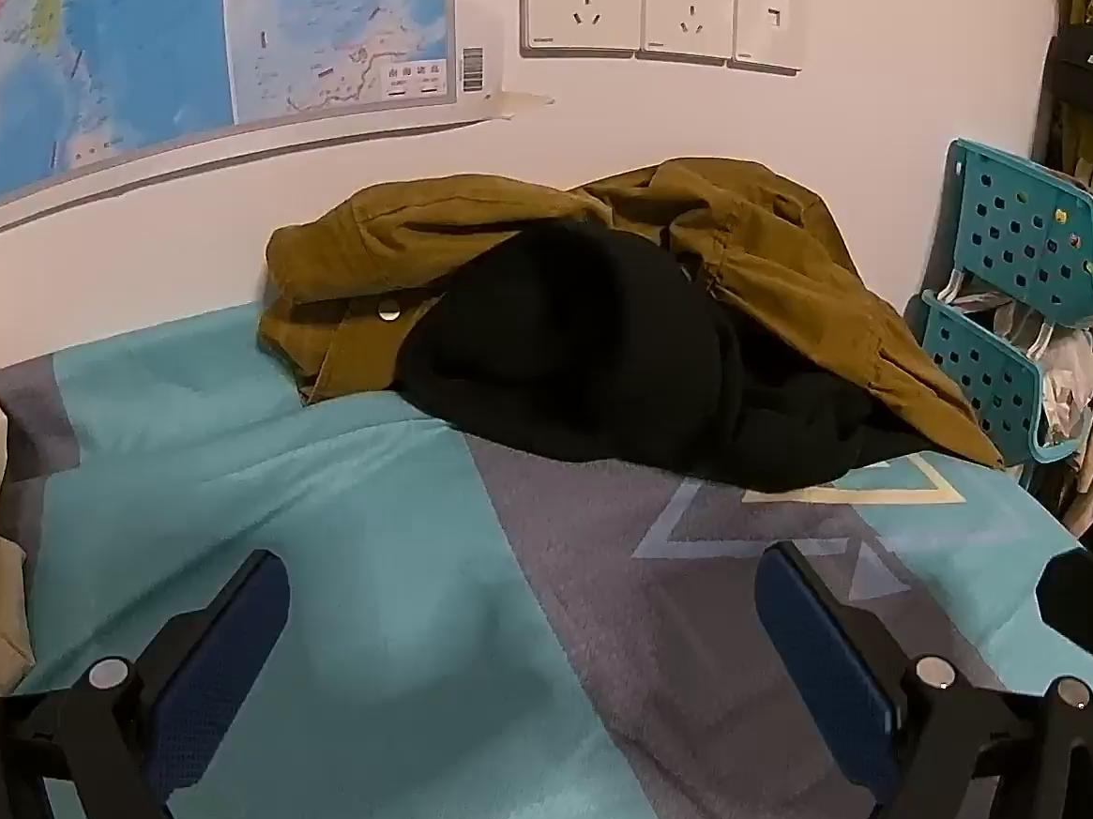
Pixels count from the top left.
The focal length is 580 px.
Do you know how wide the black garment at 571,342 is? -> That'd be about 8.6 cm.
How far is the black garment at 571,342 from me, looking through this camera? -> Estimated at 26.5 cm.
